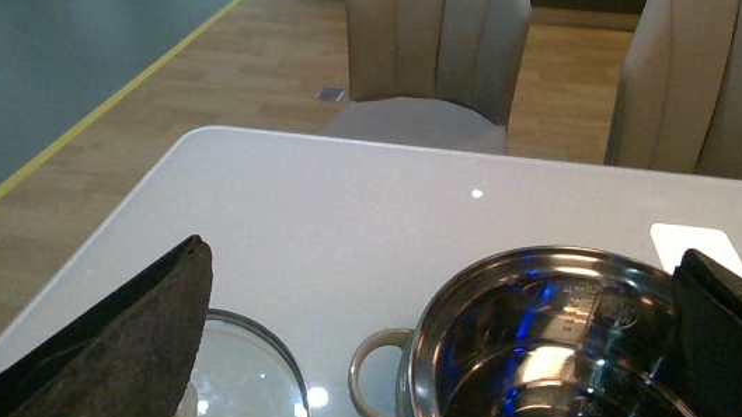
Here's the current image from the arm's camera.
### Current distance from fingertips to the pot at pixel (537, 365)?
0.370 m

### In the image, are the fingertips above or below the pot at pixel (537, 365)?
above

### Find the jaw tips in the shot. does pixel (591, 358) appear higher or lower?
lower

